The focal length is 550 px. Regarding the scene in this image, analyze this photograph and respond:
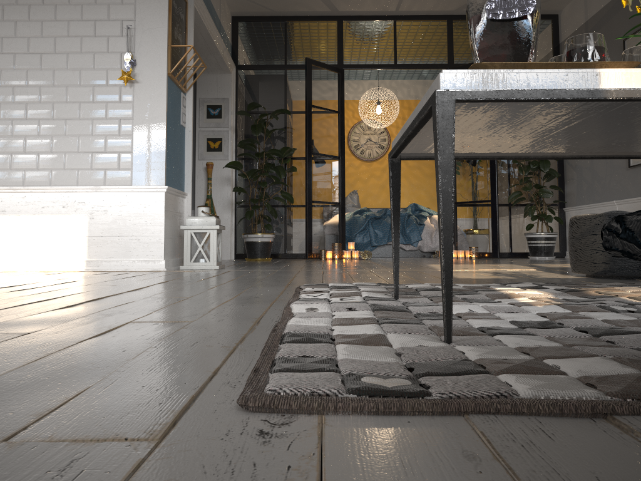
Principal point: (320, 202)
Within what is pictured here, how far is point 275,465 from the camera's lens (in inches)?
18.8

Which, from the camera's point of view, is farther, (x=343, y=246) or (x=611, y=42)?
(x=343, y=246)

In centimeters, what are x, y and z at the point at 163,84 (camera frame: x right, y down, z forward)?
(-112, -84, 395)

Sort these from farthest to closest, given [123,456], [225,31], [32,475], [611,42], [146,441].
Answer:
[225,31]
[611,42]
[146,441]
[123,456]
[32,475]

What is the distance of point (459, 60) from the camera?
269 inches

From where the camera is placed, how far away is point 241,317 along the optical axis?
1.42 m

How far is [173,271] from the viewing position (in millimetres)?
3804

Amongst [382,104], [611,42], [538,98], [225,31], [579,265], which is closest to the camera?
[538,98]

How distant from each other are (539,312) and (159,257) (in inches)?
119

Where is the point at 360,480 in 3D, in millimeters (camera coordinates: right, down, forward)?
(33, 224, 447)

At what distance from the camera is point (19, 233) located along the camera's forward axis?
154 inches

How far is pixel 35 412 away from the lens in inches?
25.4

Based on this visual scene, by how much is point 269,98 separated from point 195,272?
3.61 m

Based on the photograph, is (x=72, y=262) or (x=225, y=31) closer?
(x=72, y=262)

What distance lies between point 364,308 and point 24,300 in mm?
1222

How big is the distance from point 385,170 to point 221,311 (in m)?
8.04

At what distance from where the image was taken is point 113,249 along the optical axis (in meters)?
3.89

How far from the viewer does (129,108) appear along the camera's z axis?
12.9ft

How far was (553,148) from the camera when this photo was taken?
1570 mm

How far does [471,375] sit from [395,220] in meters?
0.97

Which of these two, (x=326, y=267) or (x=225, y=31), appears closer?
(x=326, y=267)

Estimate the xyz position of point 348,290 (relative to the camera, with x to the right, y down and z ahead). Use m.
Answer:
(0.10, 0.30, 1.86)

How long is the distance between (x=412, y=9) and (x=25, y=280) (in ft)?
17.6
